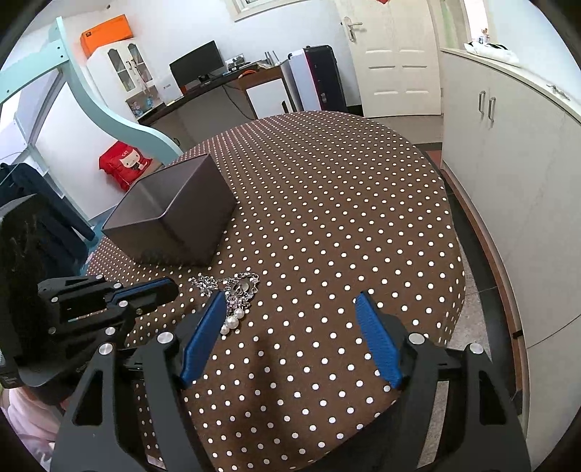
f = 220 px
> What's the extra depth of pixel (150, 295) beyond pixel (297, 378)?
2.6 cm
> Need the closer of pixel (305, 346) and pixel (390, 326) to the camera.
pixel (390, 326)
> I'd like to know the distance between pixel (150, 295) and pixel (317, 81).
168.7 cm
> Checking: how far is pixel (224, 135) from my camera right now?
44.7 cm
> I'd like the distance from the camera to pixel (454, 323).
11.7 cm
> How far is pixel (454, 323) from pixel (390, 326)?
8.1 cm
